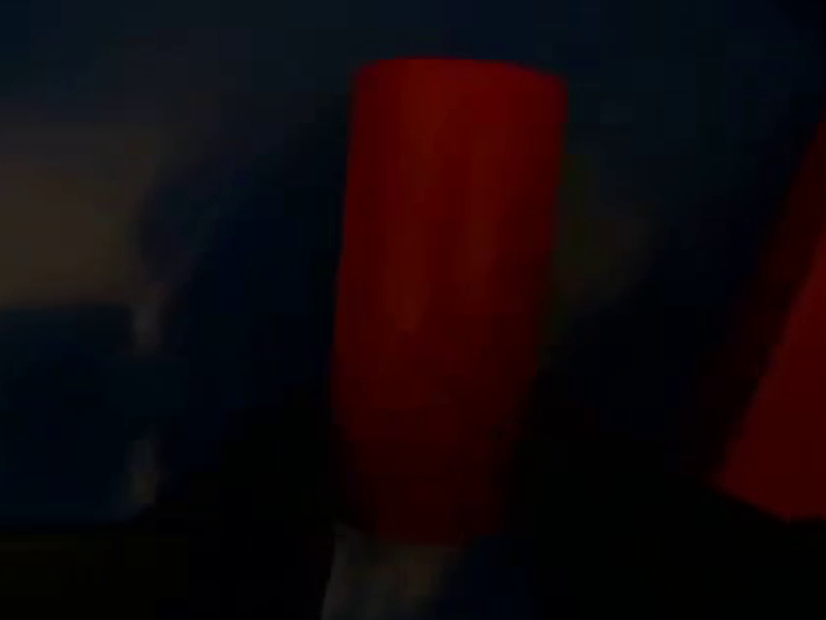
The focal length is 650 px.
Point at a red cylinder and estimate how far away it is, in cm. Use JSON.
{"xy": [458, 119], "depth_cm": 8.5}
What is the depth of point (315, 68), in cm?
11.1
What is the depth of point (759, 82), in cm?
11.6
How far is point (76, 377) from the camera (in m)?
0.111
